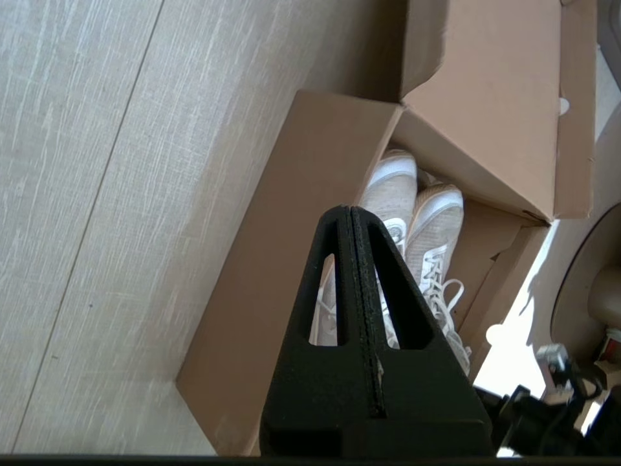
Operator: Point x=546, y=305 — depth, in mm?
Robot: 837 millimeters
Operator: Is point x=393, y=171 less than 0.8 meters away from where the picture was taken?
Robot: Yes
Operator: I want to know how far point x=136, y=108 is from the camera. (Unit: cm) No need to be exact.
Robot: 28 centimeters
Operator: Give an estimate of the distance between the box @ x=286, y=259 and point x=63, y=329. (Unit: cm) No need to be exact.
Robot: 17 centimeters
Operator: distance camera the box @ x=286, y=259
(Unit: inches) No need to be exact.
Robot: 12 inches
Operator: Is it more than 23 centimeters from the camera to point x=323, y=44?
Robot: Yes
